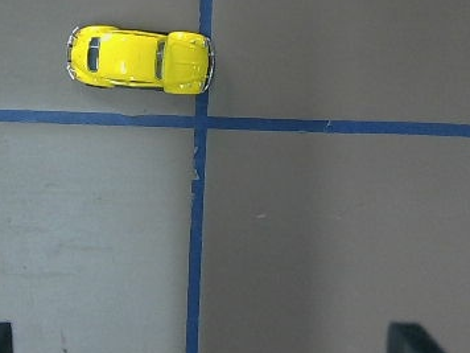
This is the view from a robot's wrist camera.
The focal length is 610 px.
how much to move the arm left or right and up or down so it lines up with the yellow beetle car
left 4.4 centimetres / up 6.9 centimetres
Tell me the distance from the viewpoint to the yellow beetle car.
44.8 centimetres
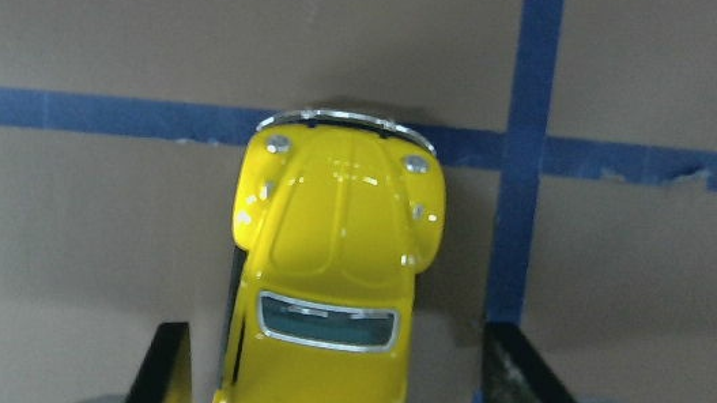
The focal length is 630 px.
Tell me the distance from the viewpoint to the yellow beetle car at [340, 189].
13.7 centimetres
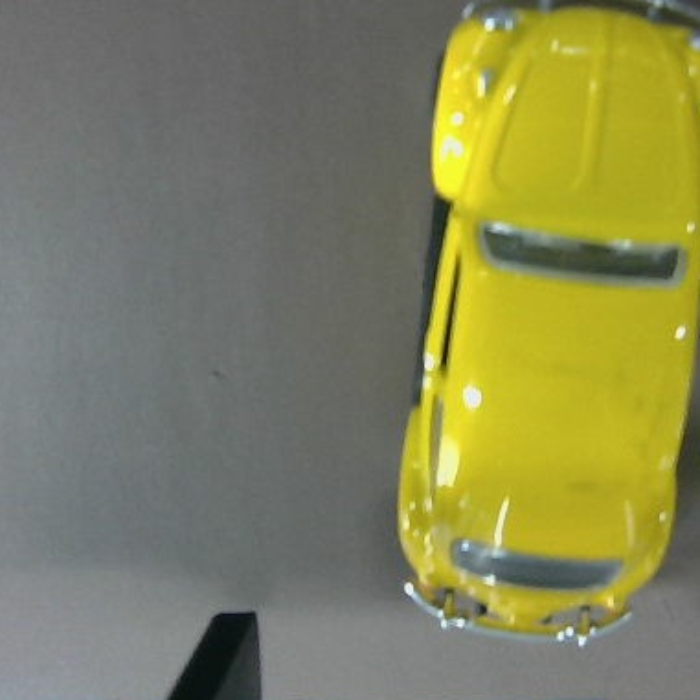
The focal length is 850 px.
Tell me the distance from the viewpoint to the yellow beetle car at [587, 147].
12.2 centimetres
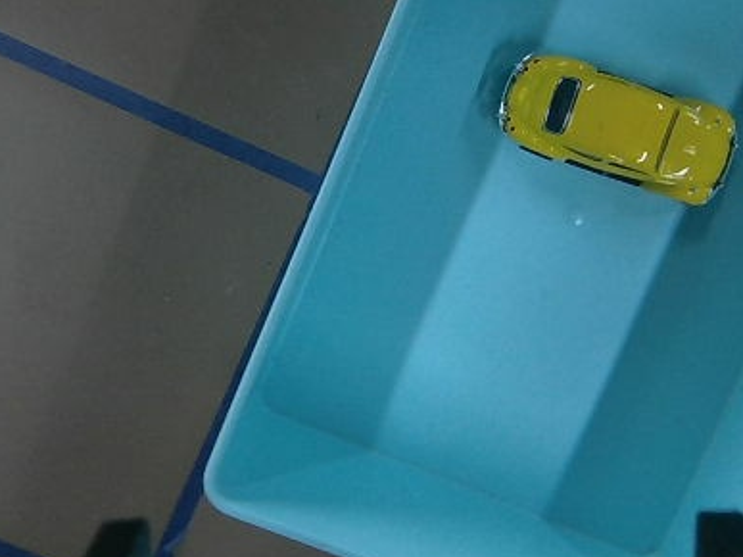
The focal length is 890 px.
Tell me the distance from the viewpoint to the yellow beetle car.
40.1 centimetres
